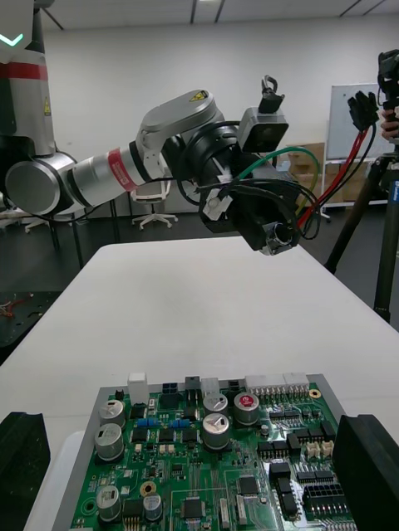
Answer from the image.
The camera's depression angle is 20°.
